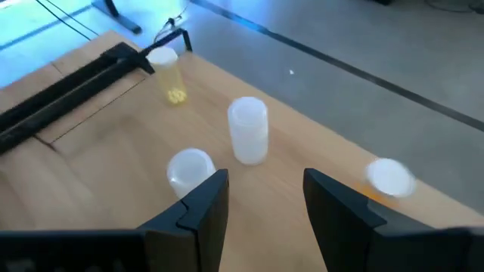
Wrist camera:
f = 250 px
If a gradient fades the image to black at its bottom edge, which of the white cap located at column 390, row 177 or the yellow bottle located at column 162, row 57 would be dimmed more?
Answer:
the white cap
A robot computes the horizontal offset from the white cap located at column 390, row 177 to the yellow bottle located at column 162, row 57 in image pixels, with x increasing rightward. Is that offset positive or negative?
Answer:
negative
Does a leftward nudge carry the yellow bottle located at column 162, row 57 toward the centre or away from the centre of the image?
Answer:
away from the centre
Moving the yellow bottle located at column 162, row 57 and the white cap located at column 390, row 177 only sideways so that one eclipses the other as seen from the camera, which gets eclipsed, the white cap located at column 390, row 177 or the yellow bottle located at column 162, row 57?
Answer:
the yellow bottle
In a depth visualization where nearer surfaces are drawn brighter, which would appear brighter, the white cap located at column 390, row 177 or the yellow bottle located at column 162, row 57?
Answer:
the white cap
